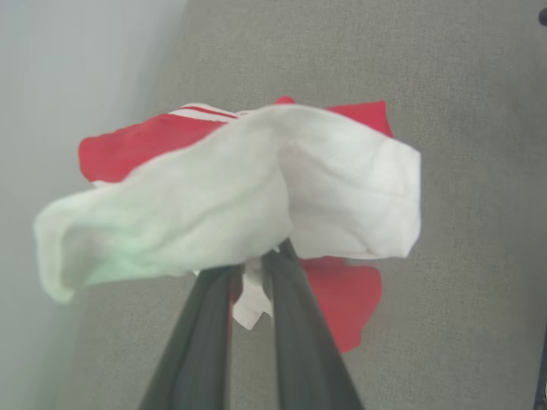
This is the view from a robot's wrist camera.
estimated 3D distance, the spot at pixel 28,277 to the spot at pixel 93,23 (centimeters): 41.8
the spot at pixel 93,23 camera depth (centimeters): 42.1
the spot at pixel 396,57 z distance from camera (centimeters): 33.3
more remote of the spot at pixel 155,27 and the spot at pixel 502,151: spot at pixel 155,27
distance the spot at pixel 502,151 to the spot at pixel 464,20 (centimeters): 17.4
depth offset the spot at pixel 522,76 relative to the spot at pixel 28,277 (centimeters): -10.9
